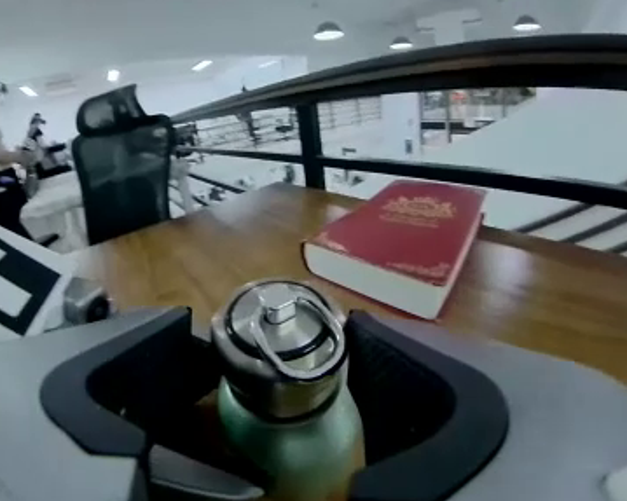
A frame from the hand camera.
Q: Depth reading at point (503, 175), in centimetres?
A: The depth is 42 cm.
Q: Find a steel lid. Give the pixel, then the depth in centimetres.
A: (278, 341), 9 cm
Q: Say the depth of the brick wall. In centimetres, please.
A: I'd need a view that shows the brick wall, and this one doesn't.
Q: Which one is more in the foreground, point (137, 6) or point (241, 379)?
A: It looks like point (241, 379) is nearer.
